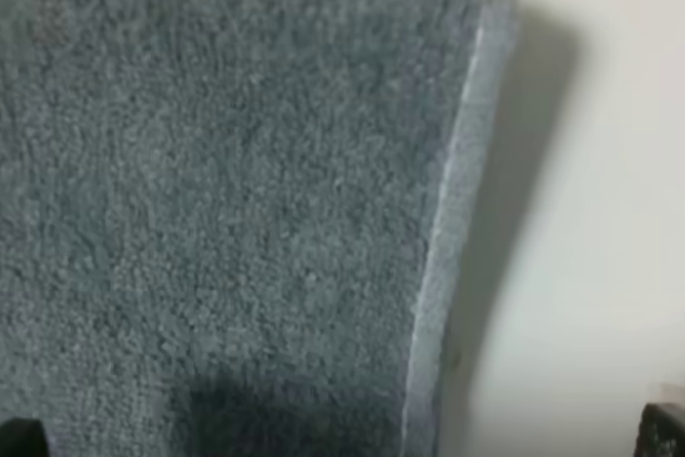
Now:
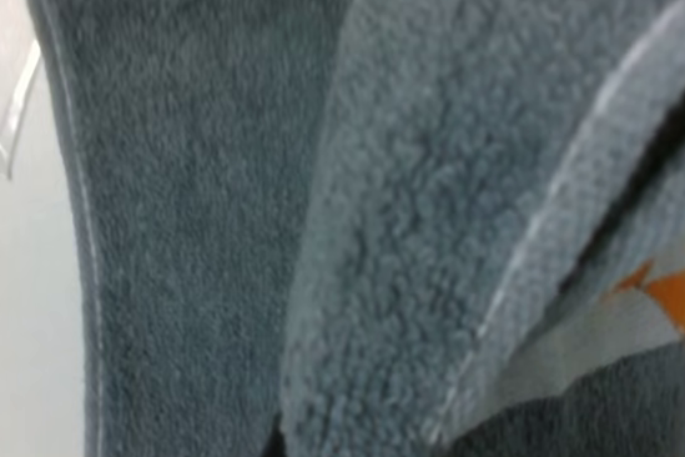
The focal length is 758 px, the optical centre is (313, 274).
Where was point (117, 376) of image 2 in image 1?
out of view
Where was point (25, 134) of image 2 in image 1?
out of view
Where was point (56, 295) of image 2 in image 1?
out of view
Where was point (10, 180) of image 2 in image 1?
out of view
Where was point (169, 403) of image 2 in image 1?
out of view
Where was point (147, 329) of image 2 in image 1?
out of view
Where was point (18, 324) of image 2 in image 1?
out of view
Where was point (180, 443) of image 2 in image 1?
out of view
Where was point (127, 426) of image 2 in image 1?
out of view
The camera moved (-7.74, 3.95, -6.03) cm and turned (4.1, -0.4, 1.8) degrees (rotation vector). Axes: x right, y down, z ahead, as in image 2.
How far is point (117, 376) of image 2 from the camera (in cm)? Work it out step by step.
In image 1: out of view, so can't triangulate
Depth by eye ≈ 22.2 cm
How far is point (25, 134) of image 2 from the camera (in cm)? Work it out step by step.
In image 1: out of view, so can't triangulate
Depth by eye ≈ 21.4 cm
